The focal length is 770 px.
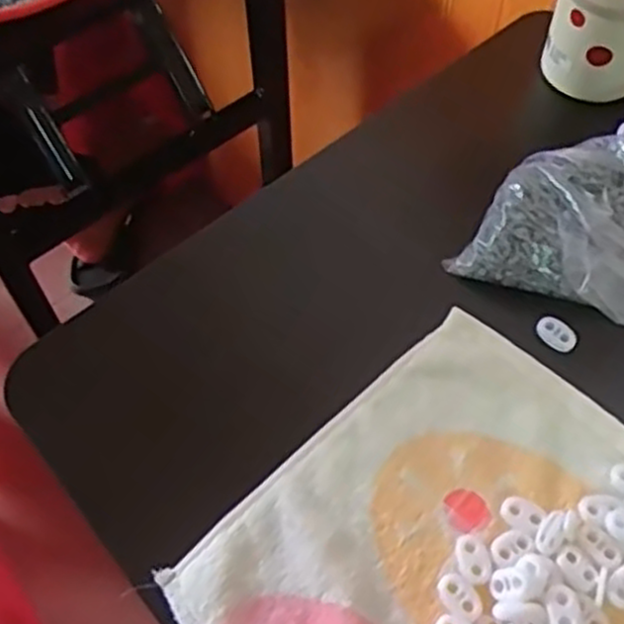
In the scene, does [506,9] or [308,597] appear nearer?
[308,597]

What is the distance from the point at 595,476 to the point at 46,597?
95.9 centimetres

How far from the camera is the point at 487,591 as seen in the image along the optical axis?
37.0 cm

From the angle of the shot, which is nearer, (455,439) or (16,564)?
(455,439)

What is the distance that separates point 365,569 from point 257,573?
0.05 metres

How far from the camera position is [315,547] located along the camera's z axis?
37.8 centimetres

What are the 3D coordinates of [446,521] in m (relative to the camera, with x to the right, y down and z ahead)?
(0.066, 0.103, 0.389)

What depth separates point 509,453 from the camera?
40.4 cm

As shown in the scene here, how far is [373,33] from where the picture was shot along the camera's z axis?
0.93 meters

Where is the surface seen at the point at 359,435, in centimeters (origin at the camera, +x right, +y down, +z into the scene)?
(2.5, 6.4, 41.1)

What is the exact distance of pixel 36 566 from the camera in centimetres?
114.4

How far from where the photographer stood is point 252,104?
901 millimetres

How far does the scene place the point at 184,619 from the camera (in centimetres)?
36.7

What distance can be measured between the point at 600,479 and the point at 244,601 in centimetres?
18.6

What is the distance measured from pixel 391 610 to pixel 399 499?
52mm

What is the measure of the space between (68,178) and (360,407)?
19.59 inches

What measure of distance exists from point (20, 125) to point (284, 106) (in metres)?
0.31

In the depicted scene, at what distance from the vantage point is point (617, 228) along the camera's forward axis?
1.423 feet

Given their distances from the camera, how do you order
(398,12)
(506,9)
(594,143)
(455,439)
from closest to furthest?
1. (455,439)
2. (594,143)
3. (506,9)
4. (398,12)

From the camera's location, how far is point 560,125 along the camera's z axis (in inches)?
22.63

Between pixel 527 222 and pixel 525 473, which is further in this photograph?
pixel 527 222

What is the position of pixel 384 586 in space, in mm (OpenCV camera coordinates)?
(34, 128, 372)

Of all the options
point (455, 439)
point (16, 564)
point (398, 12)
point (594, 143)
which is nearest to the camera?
point (455, 439)
